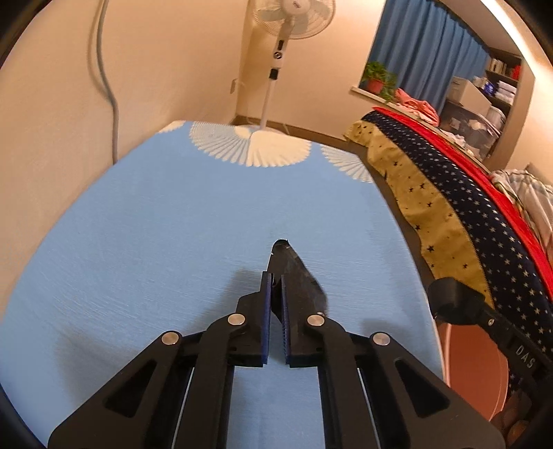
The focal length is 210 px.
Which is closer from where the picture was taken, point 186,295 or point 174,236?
point 186,295

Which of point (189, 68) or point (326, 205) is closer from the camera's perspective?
point (326, 205)

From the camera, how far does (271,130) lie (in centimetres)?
128.1

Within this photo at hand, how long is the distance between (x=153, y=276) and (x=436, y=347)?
304 mm

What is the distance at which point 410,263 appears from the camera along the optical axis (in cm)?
23.9

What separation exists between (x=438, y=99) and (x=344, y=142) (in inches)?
59.99

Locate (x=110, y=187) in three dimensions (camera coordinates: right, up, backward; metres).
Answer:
(-0.230, 0.054, -0.225)

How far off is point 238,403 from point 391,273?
219 millimetres

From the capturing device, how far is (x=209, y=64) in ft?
1.785

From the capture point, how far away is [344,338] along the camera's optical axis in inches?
2.63

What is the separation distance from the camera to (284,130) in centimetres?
136.0

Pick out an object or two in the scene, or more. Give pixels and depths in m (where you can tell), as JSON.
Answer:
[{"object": "blue cloth", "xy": [172, 241], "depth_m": 0.202}, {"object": "black wrapper", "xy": [297, 276]}]

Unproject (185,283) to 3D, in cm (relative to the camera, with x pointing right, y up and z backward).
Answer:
(-8.2, -5.2, -17.4)

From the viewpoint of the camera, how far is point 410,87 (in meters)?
1.539

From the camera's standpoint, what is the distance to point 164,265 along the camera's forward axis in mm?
180

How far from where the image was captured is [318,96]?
49.23 inches

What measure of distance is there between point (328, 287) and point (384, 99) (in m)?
1.583

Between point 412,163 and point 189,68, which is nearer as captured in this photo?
point 189,68
